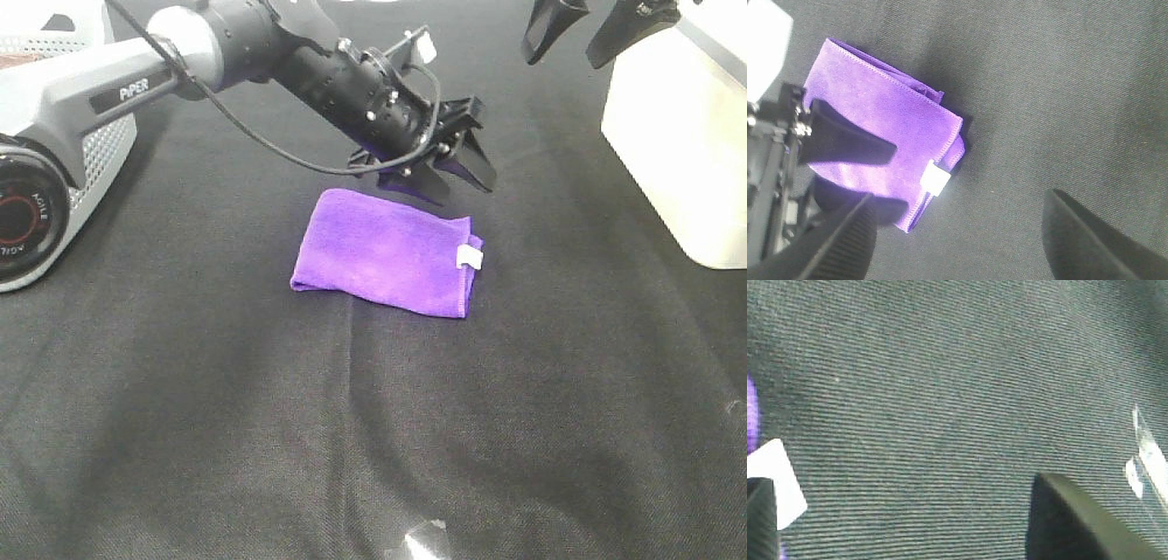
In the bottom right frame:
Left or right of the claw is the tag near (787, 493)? Left.
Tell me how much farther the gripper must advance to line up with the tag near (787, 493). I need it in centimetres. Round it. About 8 cm.
